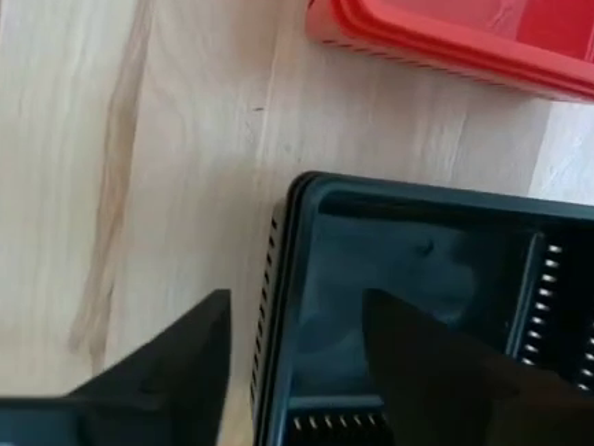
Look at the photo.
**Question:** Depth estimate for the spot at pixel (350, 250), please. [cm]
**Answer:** Approximately 19 cm.

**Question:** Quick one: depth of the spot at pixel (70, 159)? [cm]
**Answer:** Approximately 15 cm.

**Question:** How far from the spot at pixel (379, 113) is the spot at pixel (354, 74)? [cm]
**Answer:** Approximately 2 cm.

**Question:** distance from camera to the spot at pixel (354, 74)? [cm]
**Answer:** Approximately 18 cm.

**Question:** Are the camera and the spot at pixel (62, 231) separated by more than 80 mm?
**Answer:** Yes.

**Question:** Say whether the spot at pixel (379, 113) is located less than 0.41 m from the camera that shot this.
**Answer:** Yes.

